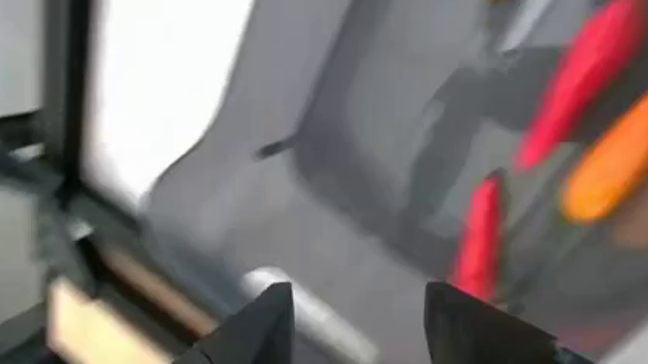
Suppose the image is rotated 180 degrees. Which of the red pepper at pixel column 607, row 43 or the orange carrot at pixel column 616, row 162 would end up nearer the bottom edge?
Answer: the red pepper
Scanning the photo from top to bottom, which of the red pepper at pixel column 607, row 43 or the orange carrot would you reach first?
Answer: the red pepper
Tapping the red pepper at pixel column 607, row 43 on its right edge sends it which way, away from the centre or toward the centre of the image?
Answer: toward the centre
